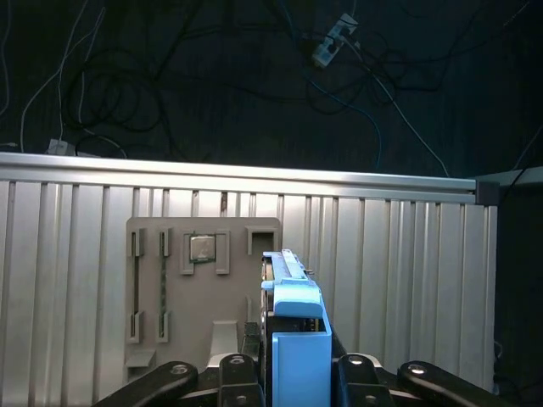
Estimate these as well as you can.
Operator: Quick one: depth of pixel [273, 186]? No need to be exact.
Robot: I'd estimate 48 cm.
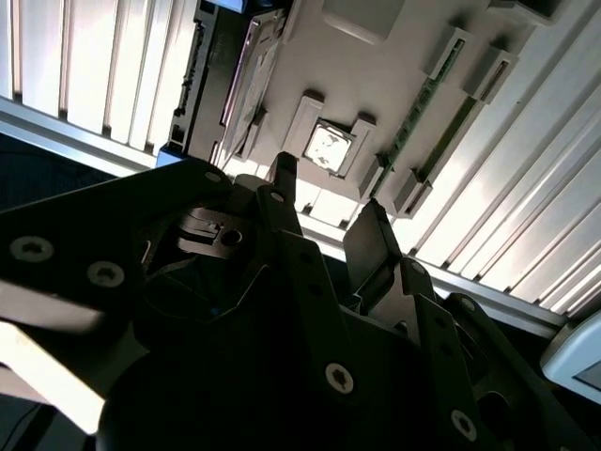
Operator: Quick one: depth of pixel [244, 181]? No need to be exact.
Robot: I'd estimate 13 cm.
